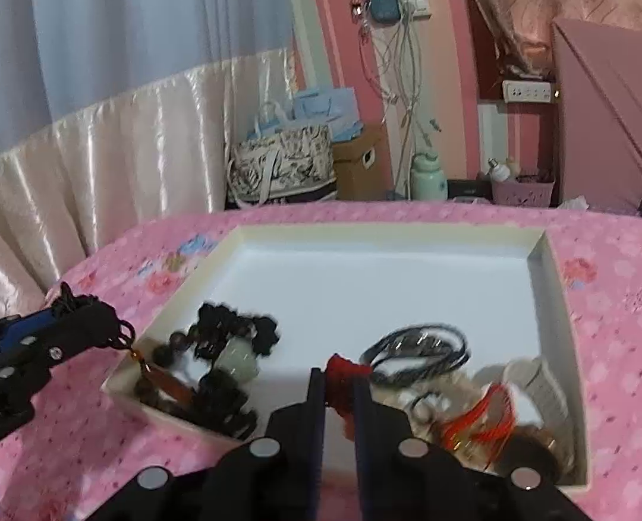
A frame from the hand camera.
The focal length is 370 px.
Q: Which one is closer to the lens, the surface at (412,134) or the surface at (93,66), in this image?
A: The surface at (93,66).
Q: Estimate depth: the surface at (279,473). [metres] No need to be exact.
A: Approx. 0.07 metres.
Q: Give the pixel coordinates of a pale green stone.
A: (241,359)
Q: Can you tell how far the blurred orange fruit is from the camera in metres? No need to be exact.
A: Not in frame.
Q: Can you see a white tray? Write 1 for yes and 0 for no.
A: 1
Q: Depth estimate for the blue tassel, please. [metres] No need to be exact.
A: Can't see any blue tassel.
